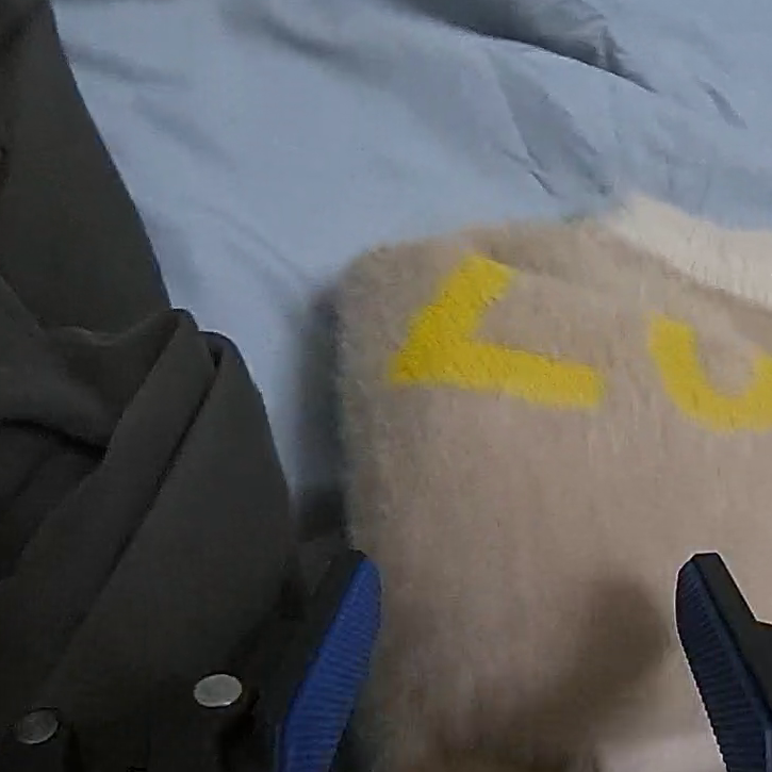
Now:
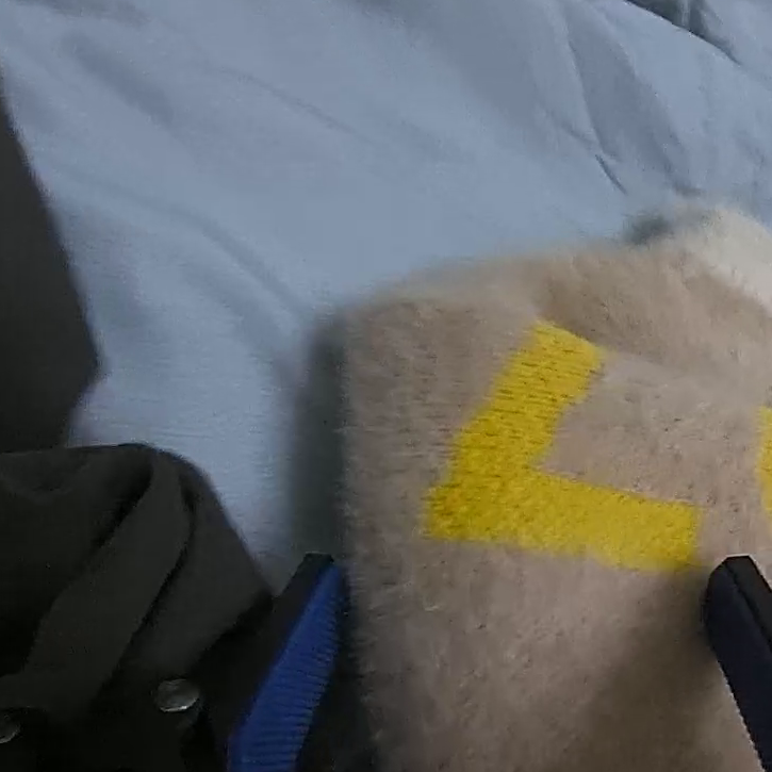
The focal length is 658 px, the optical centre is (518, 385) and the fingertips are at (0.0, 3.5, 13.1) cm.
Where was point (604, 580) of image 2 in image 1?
[519, 407]
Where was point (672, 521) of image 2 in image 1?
[576, 374]
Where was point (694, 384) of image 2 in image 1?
[591, 292]
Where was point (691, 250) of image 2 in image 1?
[605, 224]
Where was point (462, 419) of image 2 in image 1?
[416, 310]
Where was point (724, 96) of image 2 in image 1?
[631, 113]
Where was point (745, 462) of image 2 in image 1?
[637, 342]
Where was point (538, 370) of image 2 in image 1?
[471, 279]
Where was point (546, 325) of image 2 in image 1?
[478, 256]
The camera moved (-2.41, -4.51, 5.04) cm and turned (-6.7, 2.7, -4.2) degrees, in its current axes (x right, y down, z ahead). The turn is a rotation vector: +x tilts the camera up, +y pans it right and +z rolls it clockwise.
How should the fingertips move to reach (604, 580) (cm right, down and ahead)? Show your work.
Same point in image 1: (519, 407)
Lens distortion: small
With the camera's turn undone = (519, 407) rotated by (6.7, -2.7, 4.2) degrees = (489, 329)
Parallax in y = 329 - 580 = -251 px
Pixels from centre = 329 - 385 = -56 px
Depth = (focal length × move down - pixels from centre × move ahead) / parallax = (658 × (-4.51) - (-56) × 5.04) / (-251) = (-2967.58 - (-282.24)) / (-251) = -2685.34 / (-251) = 10.7 cm
Right of the camera = (x - centre x) × depth / focal length = (604 - 518) × 10.7 / 658 = 1.4 cm
Down from the camera = (y - centre y) × depth / focal length = (580 - 385) × 10.7 / 658 = 3.2 cm
From the fingertips = (right, down, depth) - fingertips = (1.4, 3.2, 10.7) - (0.0, 3.5, 13.1) = (1.4, -0.3, -2.4) cm
Between the fingers? yes
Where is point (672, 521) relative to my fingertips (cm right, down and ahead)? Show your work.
Same point in image 1: (576, 374)
Lens distortion: small
With the camera's turn undone = (576, 374) rotated by (6.7, -2.7, 4.2) degrees = (549, 300)
Parallax in y = 300 - 521 = -221 px
Pixels from centre = 300 - 385 = -85 px
Depth = (focal length × move down - pixels from centre × move ahead) / parallax = (658 × (-4.51) - (-85) × 5.04) / (-221) = (-2967.58 - (-428.4)) / (-221) = -2539.18 / (-221) = 11.5 cm
Right of the camera ≈ 2.8 cm
Down from the camera ≈ 2.5 cm
From the fingertips = (right, down, depth) - fingertips = (2.8, 2.5, 11.5) - (0.0, 3.5, 13.1) = (2.8, -1.0, -1.6) cm
Between the fingers? maybe
